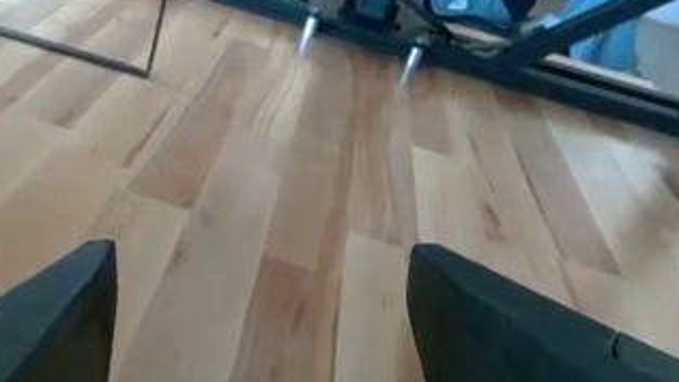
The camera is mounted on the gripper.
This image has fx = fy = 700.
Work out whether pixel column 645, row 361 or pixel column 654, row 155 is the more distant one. Pixel column 654, row 155 is farther.
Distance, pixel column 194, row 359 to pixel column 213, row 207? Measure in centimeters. About 11.6 centimeters.
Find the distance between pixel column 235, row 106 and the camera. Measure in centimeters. That's 50.8 centimeters.
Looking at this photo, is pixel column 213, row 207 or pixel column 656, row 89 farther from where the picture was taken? Farther: pixel column 656, row 89
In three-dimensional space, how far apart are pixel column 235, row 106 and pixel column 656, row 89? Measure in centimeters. Just about 50.5 centimeters.
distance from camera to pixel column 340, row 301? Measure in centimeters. Approximately 35.6 centimeters.
